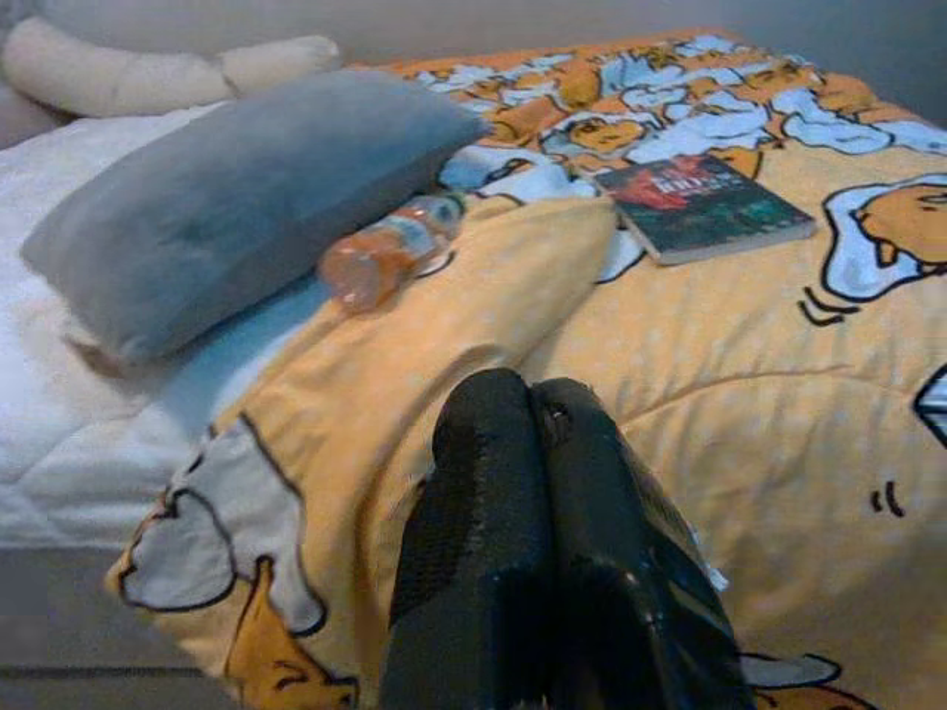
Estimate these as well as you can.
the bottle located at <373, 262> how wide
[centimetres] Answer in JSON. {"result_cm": 5.2}
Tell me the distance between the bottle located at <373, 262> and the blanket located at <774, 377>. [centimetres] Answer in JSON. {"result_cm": 30.2}
